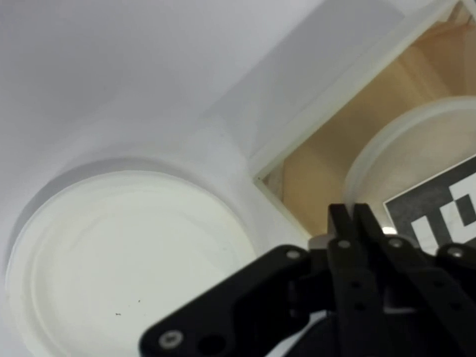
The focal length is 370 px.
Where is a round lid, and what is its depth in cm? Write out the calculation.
Position in the image: (133, 240)
Endpoints: (22, 336), (200, 188)
Span in pixels = sqrt((200 - 22)^2 + (336 - 188)^2) = 231 px
True span ≈ 14.0 cm
Depth = focal length * true span / span in pixels = 370 * 14.0 / 231 = 22.4 cm
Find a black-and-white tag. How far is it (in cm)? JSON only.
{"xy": [452, 210], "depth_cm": 18.6}
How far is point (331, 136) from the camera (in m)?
0.238
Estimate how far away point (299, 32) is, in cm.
22.2
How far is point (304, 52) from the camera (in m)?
0.225
